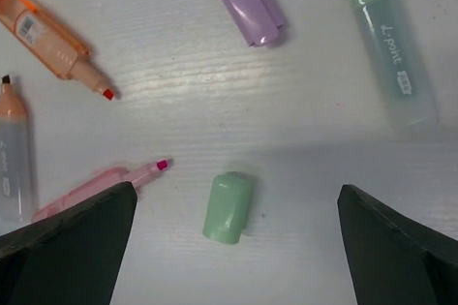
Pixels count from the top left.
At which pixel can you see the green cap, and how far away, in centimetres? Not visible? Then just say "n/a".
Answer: (x=228, y=208), 23.0 centimeters
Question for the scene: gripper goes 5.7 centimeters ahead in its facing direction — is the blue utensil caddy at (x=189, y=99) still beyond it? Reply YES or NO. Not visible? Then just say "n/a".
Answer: n/a
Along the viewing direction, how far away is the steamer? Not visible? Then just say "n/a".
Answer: n/a
